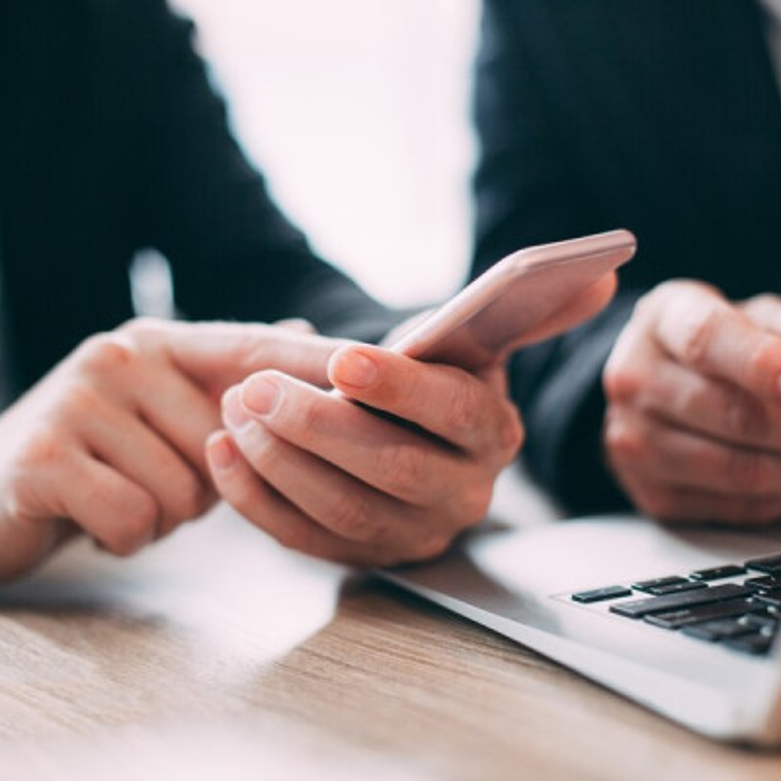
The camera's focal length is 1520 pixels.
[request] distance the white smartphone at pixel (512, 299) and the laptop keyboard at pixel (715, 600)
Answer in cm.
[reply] They're about 14.2 cm apart.
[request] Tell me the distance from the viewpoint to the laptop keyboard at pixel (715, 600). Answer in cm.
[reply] About 58.7 cm.
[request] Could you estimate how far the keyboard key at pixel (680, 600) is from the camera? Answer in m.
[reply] About 0.587 m from the camera.
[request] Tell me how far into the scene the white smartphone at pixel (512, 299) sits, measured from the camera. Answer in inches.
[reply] About 23.8 in from the camera.
